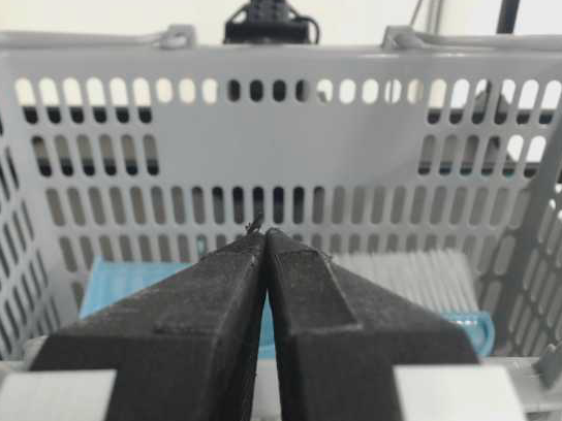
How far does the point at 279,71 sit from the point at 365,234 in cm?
15.7

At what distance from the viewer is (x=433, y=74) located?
43.9cm

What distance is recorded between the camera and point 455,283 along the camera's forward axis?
49.2cm

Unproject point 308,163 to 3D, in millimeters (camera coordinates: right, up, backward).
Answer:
(20, 35, -487)

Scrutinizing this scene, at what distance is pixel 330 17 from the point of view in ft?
3.664

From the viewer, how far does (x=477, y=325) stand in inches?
17.61

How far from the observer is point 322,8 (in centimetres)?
110.9

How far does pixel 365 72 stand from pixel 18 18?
880 mm

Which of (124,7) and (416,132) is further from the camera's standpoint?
(124,7)

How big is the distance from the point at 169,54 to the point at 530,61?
23.5cm

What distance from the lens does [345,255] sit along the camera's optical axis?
0.524 metres

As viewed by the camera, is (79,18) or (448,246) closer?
(448,246)

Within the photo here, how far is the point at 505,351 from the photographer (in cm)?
54.8

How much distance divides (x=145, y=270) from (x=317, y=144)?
0.167 meters

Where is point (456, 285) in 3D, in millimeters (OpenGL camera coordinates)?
(130, -56, -490)

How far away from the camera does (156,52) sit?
423 millimetres

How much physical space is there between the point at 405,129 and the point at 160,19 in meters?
0.751

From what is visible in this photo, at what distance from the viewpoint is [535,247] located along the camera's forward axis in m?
0.518

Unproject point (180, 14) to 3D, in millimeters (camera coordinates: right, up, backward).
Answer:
(-170, 330, -1109)
